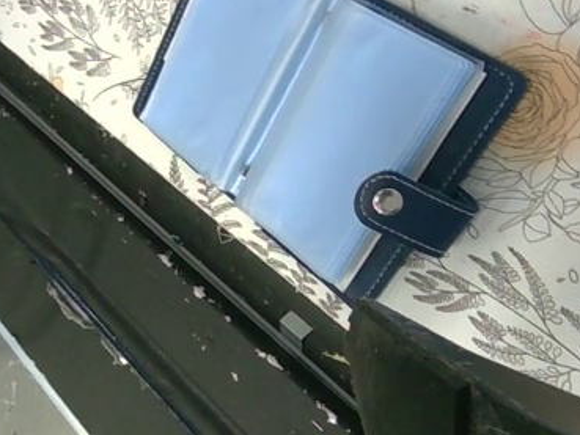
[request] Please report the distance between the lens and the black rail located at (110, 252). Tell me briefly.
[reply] Estimated at 14 in.
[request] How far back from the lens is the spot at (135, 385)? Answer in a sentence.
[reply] The depth is 14 in.
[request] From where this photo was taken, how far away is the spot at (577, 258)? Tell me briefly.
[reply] Somewhere near 9 in.
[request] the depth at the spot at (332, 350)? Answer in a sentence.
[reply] It's 12 in away.
